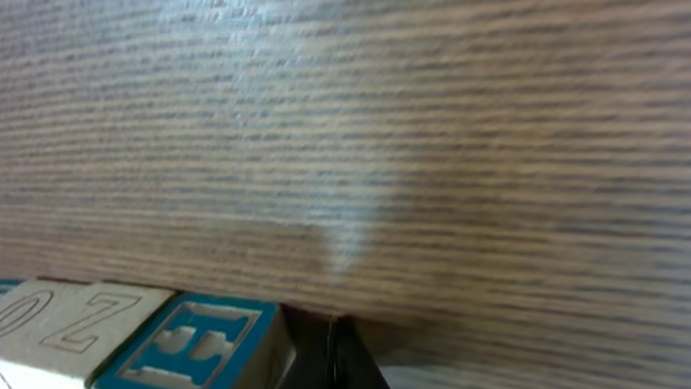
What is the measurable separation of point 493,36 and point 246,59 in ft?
0.13

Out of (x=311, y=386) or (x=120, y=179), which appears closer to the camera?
(x=311, y=386)

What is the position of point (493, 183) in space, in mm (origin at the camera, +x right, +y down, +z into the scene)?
(23, -2, 68)

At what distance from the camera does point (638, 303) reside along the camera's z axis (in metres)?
0.07

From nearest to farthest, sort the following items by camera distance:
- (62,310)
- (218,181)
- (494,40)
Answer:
(494,40) < (218,181) < (62,310)

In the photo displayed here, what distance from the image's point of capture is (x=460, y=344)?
0.280 feet

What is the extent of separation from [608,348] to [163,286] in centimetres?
9.8

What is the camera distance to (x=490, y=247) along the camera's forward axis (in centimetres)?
7.3

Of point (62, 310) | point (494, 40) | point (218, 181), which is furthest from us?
point (62, 310)

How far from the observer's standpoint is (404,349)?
0.299ft

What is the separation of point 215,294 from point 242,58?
5.9cm

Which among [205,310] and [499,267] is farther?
[205,310]

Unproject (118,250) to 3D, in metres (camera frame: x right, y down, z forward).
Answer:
(-0.058, 0.014, 0.109)

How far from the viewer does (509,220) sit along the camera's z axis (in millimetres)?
70

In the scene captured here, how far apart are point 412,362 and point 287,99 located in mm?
60

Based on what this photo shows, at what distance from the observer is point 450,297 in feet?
0.27

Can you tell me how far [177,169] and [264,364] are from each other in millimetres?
44

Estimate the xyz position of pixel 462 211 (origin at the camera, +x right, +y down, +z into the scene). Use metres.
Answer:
(0.019, 0.003, 0.072)

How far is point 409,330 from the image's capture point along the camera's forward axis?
0.09 metres

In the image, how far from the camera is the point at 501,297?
0.08 m

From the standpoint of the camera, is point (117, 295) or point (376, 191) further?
point (117, 295)

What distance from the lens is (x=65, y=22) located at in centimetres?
8.1

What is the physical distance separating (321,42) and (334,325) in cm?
5.8
